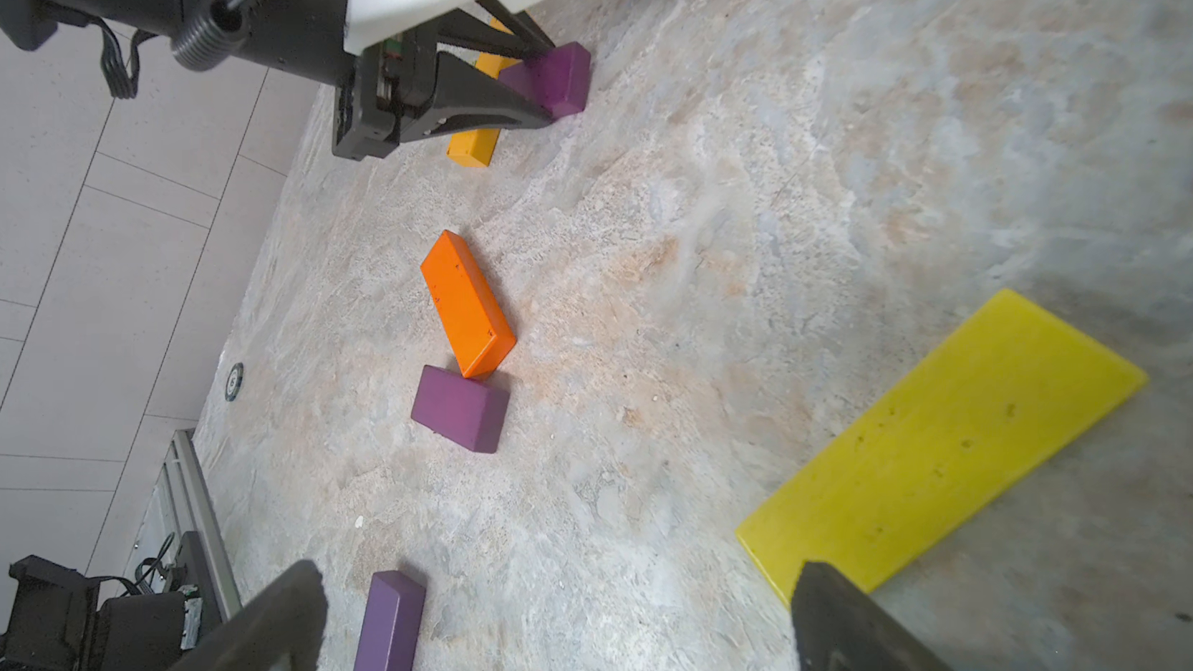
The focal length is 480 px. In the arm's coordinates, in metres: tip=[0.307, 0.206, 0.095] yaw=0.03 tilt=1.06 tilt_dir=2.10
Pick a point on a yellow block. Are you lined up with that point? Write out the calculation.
Yellow block: at (1020, 381)
Where the gripper would land if lowered vertically: (734, 564)
Error right in the picture ≈ 0.080 m
Error up in the picture ≈ 0.039 m
Picture right, in the arm's axes = (cos(yaw), sin(yaw)) = (cos(0.03), sin(0.03)) = (1.000, 0.030)
Picture up, in the arm's axes = (-sin(yaw), cos(yaw)) = (-0.030, 1.000)
Move = error right × picture right + error up × picture up = 0.080 × (1.000, 0.030) + 0.039 × (-0.030, 1.000) = (0.079, 0.041) m
Goal = tip + move = (0.307, 0.206) + (0.079, 0.041) = (0.386, 0.247) m
Distance to move = √(0.079² + 0.041²) = 0.089 m
Lined up (within 0.02 m)? 0.089 ≥ 0.02, so no
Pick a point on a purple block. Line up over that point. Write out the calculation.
Purple block: at (386, 652)
Where the gripper would land if lowered vertically: (734, 564)
Error right in the picture ≈ -0.173 m
Error up in the picture ≈ -0.043 m
Picture right, in the arm's axes = (cos(yaw), sin(yaw)) = (cos(0.03), sin(0.03)) = (1.000, 0.030)
Picture up, in the arm's axes = (-sin(yaw), cos(yaw)) = (-0.030, 1.000)
Move = error right × picture right + error up × picture up = -0.173 × (1.000, 0.030) + (-0.043) × (-0.030, 1.000) = (-0.172, -0.048) m
Goal = tip + move = (0.307, 0.206) + (-0.172, -0.048) = (0.135, 0.158) m
Distance to move = √((-0.172)² + (-0.048)²) = 0.179 m
Lined up to begin with (within 0.02 m)? 0.179 ≥ 0.02, so no
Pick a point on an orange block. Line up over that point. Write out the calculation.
Orange block: at (481, 336)
Where the gripper would land if lowered vertically: (734, 564)
Error right in the picture ≈ -0.111 m
Error up in the picture ≈ 0.092 m
Picture right, in the arm's axes = (cos(yaw), sin(yaw)) = (cos(0.03), sin(0.03)) = (1.000, 0.030)
Picture up, in the arm's axes = (-sin(yaw), cos(yaw)) = (-0.030, 1.000)
Move = error right × picture right + error up × picture up = -0.111 × (1.000, 0.030) + 0.092 × (-0.030, 1.000) = (-0.114, 0.089) m
Goal = tip + move = (0.307, 0.206) + (-0.114, 0.089) = (0.193, 0.295) m
Distance to move = √((-0.114)² + 0.089²) = 0.145 m
Lined up to begin with (within 0.02 m)? 0.145 ≥ 0.02, so no
